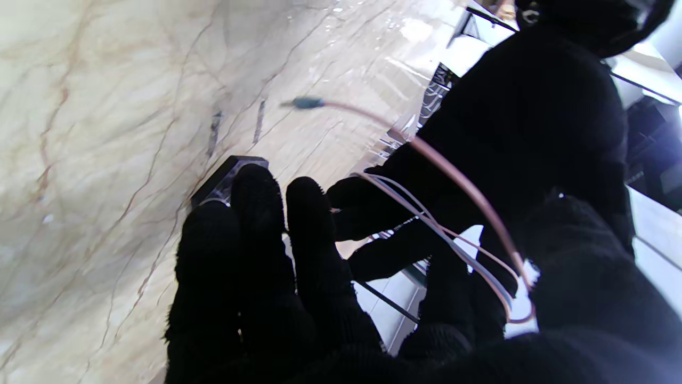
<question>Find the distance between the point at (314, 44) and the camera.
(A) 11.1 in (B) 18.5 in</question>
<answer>(A) 11.1 in</answer>
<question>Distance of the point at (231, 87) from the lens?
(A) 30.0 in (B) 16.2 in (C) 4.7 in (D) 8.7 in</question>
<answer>(D) 8.7 in</answer>
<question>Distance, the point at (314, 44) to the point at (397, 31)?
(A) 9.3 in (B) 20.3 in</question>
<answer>(A) 9.3 in</answer>
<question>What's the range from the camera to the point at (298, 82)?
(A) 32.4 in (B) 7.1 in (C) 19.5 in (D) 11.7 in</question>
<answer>(D) 11.7 in</answer>
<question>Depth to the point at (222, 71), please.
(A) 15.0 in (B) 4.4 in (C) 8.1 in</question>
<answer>(C) 8.1 in</answer>
